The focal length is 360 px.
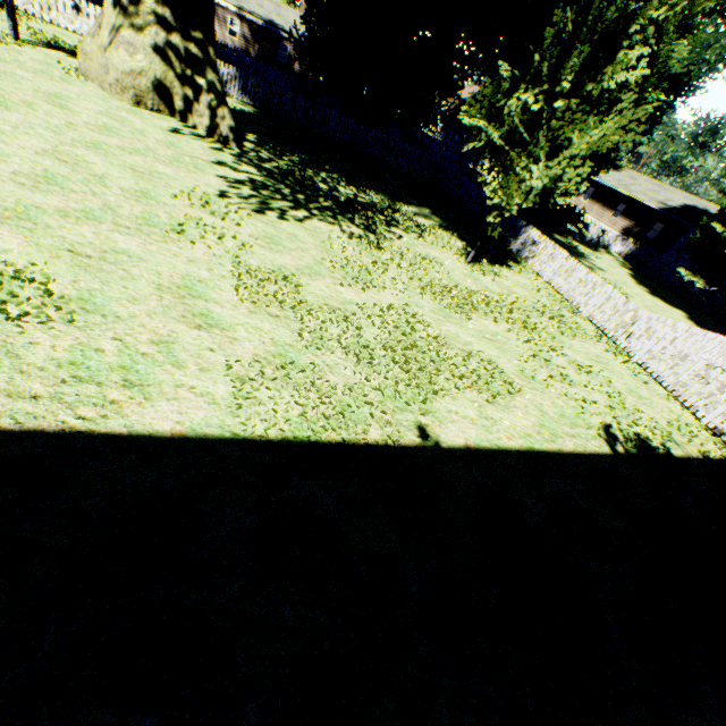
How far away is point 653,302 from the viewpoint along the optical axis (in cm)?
2147

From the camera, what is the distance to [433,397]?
6.05m

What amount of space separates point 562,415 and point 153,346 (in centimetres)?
730

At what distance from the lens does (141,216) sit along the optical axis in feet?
22.4

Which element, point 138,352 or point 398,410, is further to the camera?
point 398,410

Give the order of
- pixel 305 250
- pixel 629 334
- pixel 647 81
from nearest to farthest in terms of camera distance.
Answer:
pixel 305 250 < pixel 629 334 < pixel 647 81

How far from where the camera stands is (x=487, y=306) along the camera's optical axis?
1020 cm

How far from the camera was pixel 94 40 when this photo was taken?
1128 cm

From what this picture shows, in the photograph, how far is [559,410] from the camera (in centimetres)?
744

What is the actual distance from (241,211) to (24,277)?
16.8ft

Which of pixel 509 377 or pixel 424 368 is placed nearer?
pixel 424 368

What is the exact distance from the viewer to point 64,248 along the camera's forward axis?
5340mm

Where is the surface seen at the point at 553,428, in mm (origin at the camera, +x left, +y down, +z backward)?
(-3570, 1226, -6820)

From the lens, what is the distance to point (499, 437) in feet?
19.6

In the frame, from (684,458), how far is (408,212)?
1301cm

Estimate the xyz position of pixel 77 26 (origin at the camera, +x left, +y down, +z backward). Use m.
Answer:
(12.39, -14.61, -15.77)

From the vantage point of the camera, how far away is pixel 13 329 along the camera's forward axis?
4016mm

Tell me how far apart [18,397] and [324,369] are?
3.45m

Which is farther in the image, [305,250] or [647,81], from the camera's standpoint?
[647,81]

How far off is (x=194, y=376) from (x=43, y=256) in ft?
9.57

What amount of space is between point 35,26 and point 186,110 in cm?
898

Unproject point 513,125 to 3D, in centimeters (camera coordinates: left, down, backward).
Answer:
(-412, -652, -996)

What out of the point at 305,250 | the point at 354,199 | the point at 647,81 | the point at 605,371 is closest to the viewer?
the point at 305,250
